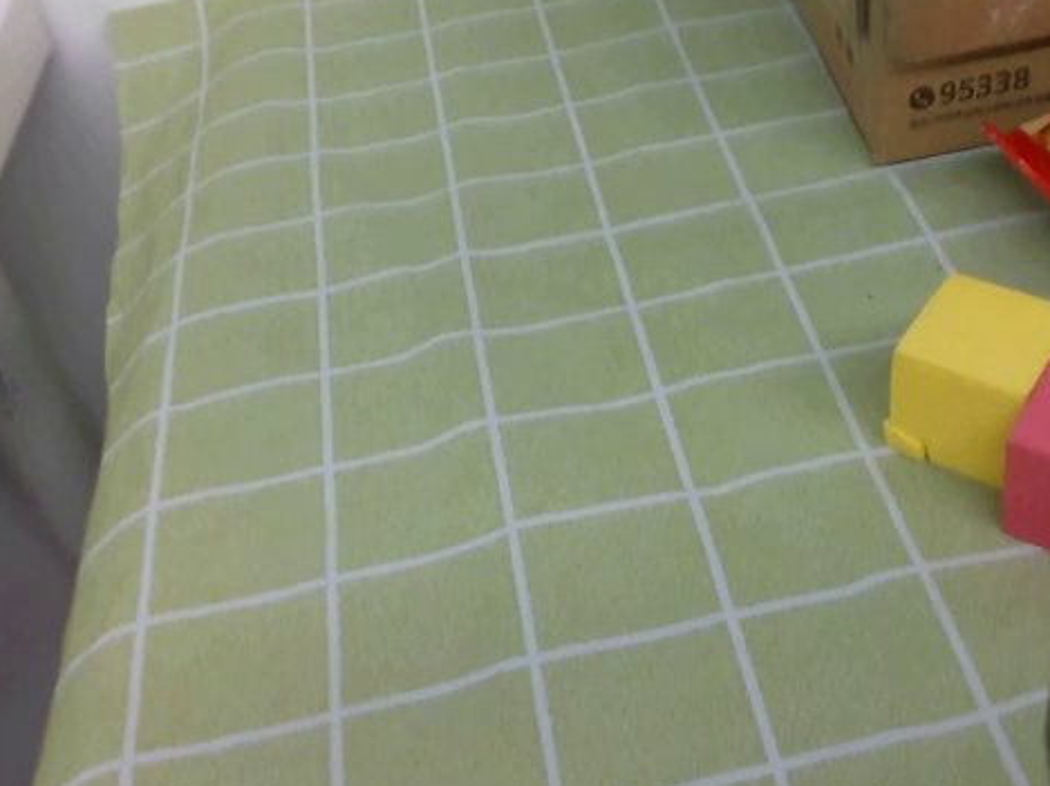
Would a gripper starting at the right edge of the image have less or more risk of hitting the yellow cube near (x=981, y=377) than one at the left edge? More.
Which way must the camera pan, right or left, for the yellow cube near (x=981, y=377) to arrive at the middle of the frame? Right.
